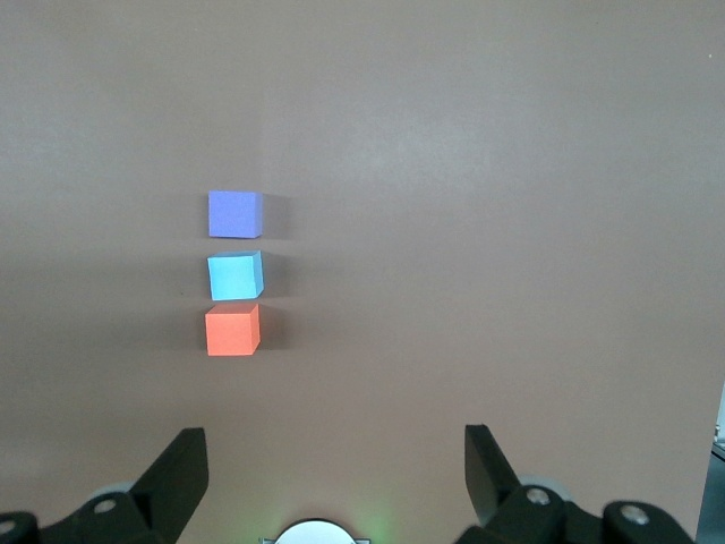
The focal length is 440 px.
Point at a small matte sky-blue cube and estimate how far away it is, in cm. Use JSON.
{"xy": [235, 271], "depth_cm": 59.2}
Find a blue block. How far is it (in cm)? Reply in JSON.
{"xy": [235, 210], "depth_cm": 57.9}
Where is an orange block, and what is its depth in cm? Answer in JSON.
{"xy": [232, 322], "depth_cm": 60.6}
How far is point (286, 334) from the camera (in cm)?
67.5
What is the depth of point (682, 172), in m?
0.659
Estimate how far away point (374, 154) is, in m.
0.634
